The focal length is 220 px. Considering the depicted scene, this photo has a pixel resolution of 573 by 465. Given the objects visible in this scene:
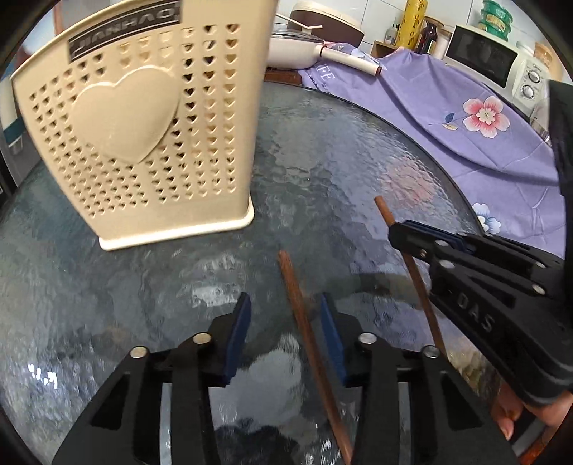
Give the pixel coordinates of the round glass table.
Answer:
(322, 167)

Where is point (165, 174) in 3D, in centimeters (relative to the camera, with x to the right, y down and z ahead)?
(-6.6, -3.6, 10.3)

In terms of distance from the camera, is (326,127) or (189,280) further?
(326,127)

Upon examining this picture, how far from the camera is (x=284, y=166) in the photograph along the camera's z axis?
21.3cm

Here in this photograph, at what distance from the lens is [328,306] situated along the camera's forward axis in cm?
10.2

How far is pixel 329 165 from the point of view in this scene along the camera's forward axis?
22.5cm

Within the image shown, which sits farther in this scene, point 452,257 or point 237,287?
point 237,287

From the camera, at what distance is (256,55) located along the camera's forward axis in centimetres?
6.6

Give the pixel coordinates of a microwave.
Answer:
(497,57)

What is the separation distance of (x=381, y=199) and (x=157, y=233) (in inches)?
7.90

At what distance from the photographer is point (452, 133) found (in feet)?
1.447

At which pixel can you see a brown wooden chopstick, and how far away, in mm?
(304,332), 124 mm

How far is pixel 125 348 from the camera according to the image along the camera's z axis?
0.097 m

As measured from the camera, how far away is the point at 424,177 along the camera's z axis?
0.254 meters

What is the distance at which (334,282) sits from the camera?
14.6 cm

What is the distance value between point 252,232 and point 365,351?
115 mm

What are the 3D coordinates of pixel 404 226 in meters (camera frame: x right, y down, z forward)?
(0.077, -0.009, 0.128)

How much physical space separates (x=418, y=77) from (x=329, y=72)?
1.222 ft

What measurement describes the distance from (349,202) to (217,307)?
14.4 centimetres

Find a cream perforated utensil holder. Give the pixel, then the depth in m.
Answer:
(140, 132), 0.076 m

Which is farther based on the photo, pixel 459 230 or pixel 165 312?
pixel 459 230
